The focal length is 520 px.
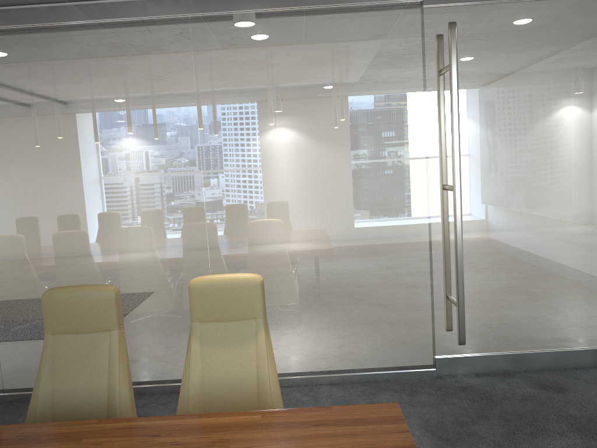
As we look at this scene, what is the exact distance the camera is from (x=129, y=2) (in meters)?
4.39

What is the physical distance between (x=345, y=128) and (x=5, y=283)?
3.36 meters

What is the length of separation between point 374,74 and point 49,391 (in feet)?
11.2

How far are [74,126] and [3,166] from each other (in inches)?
28.8

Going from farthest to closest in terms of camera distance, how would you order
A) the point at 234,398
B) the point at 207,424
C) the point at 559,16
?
the point at 559,16, the point at 234,398, the point at 207,424

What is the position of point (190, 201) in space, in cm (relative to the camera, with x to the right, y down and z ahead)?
(-96, -20, 459)

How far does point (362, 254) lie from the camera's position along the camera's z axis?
463 cm

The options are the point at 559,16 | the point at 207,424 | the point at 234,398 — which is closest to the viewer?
the point at 207,424

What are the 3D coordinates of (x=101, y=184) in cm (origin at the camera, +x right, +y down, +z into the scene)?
(-175, -35, 458)

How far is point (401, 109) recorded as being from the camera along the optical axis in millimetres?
4499

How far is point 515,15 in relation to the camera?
445cm

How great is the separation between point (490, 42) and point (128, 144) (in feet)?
10.7

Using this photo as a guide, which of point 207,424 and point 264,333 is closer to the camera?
point 207,424

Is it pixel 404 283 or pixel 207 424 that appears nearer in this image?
pixel 207 424

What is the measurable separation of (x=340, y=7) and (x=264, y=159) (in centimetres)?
144

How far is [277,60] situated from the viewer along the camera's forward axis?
446 cm

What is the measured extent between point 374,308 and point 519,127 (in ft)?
6.72

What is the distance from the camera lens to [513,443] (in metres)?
3.59

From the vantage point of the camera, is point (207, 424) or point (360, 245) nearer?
point (207, 424)

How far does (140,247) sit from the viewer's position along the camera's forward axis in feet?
15.2

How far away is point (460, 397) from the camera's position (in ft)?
14.2

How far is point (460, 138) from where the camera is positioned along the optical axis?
456 cm

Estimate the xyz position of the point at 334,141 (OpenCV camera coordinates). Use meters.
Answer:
(0.31, -0.72, 4.53)
